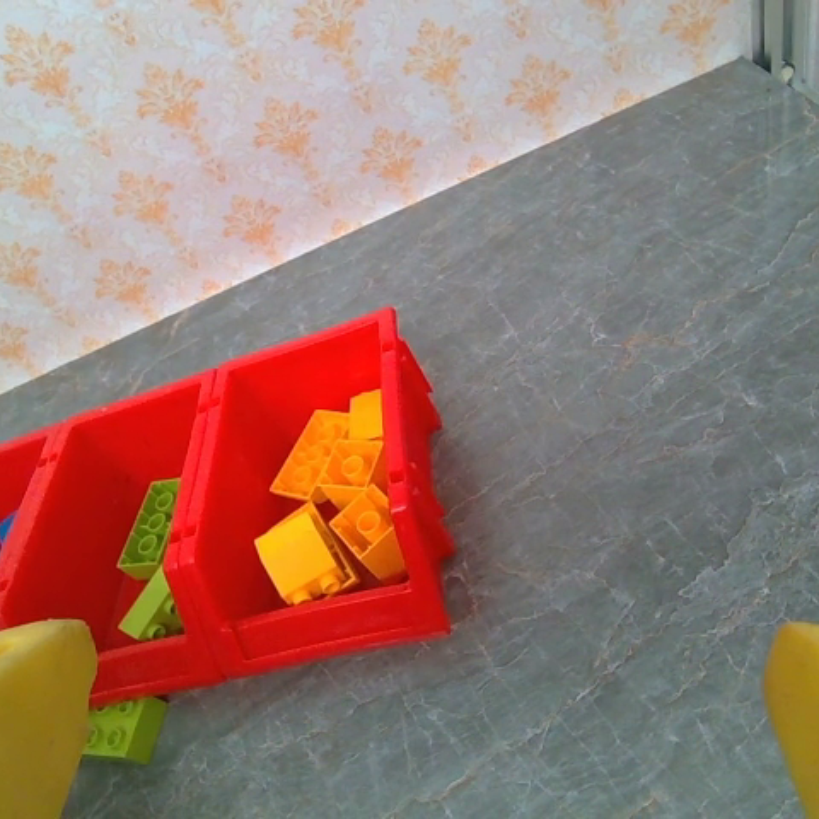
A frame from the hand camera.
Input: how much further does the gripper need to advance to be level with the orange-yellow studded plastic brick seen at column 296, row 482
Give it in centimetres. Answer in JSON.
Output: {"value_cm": 24.8}
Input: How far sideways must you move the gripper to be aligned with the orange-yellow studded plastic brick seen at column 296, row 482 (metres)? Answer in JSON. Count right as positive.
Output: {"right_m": -0.076}
